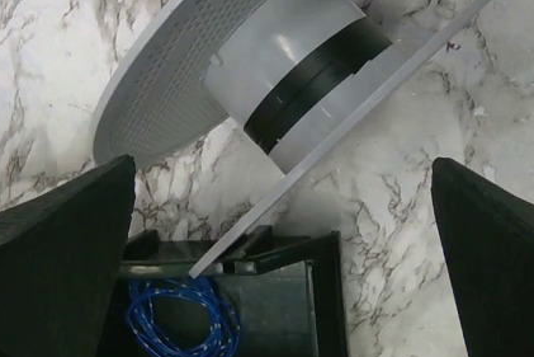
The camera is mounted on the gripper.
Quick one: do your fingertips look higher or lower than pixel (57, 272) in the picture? Higher.
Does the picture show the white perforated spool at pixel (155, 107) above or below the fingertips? Above.
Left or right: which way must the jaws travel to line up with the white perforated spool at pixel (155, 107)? Left.
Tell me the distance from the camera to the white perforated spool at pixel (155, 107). 19.7 cm.
